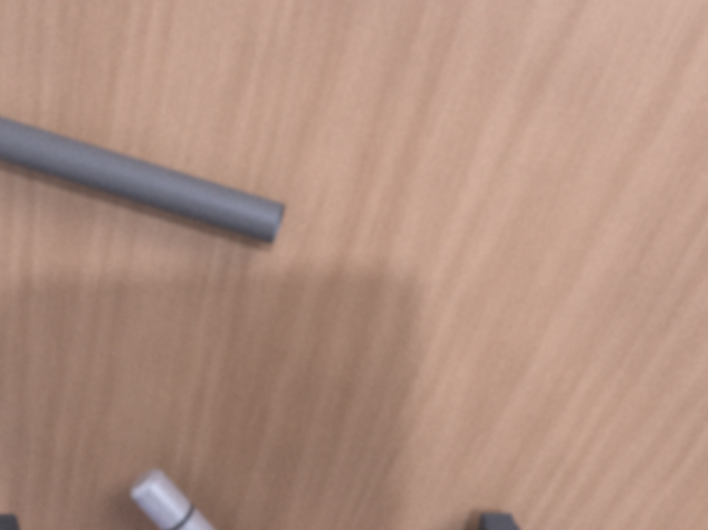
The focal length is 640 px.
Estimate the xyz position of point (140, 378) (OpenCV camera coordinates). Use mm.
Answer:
(-36, 19, 103)

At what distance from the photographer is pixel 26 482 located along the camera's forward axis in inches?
4.45

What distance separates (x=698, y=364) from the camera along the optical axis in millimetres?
96

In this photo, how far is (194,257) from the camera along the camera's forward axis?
9.5 centimetres

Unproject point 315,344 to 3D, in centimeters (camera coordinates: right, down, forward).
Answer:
(-0.6, 1.3, 9.9)

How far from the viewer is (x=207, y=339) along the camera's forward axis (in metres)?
0.100

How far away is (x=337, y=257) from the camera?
94mm

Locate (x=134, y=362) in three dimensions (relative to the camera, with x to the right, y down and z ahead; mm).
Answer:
(-36, 16, 102)

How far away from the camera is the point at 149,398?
105 millimetres

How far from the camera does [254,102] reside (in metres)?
0.087

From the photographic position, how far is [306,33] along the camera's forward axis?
8.3cm

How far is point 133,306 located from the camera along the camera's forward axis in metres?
0.099
